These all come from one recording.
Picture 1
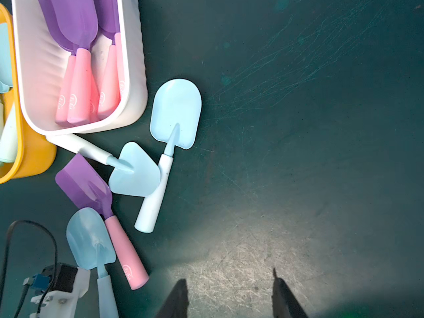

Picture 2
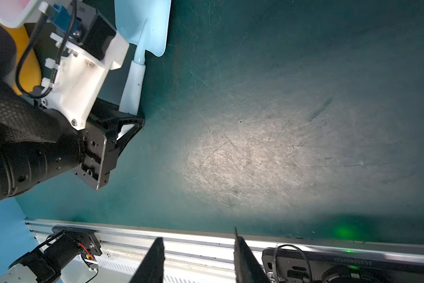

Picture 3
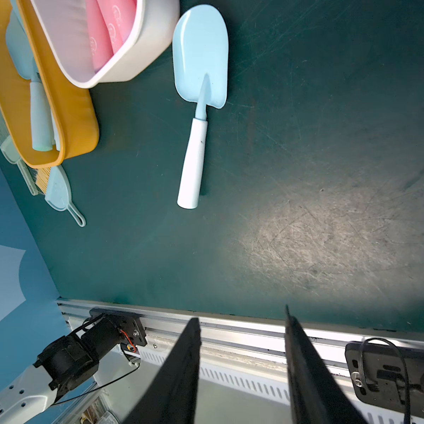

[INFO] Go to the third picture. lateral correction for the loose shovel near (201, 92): Left
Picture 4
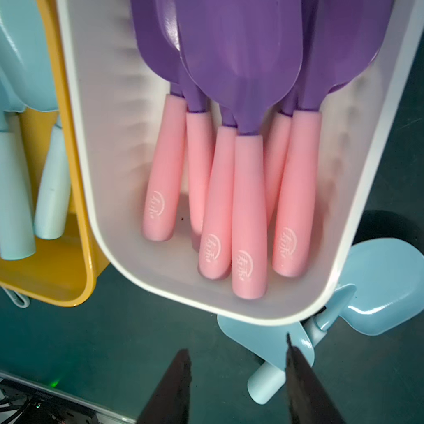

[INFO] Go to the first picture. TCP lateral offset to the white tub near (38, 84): 27.0 cm to the left
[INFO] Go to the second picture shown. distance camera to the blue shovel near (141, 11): 21.1 cm
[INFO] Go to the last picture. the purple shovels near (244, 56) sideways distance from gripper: 0.5 cm to the right
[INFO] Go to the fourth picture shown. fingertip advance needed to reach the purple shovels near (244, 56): 10.5 cm
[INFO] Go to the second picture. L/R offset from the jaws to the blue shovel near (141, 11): 6.0 cm to the left
